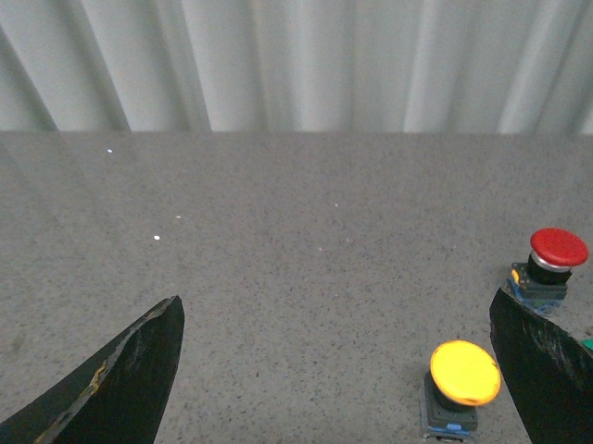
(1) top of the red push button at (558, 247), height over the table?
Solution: Around 7.6 centimeters.
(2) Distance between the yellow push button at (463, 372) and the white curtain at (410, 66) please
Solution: Around 44.0 centimeters.
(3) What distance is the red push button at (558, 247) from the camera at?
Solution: Around 27.7 centimeters.
